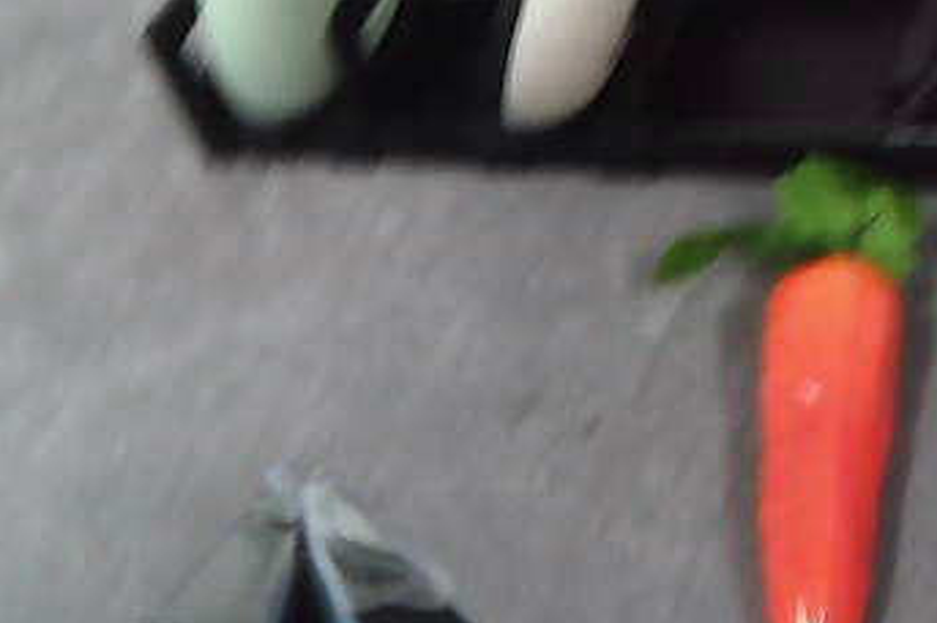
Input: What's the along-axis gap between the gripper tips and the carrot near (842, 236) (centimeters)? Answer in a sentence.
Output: The approach-axis offset between the TCP and the carrot near (842, 236) is 25.9cm.
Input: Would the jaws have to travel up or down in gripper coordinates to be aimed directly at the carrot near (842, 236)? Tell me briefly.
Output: Shift down.
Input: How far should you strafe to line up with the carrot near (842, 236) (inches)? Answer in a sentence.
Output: The off-center distance of the carrot near (842, 236) from the gripper centerline is 6.8in to the right.
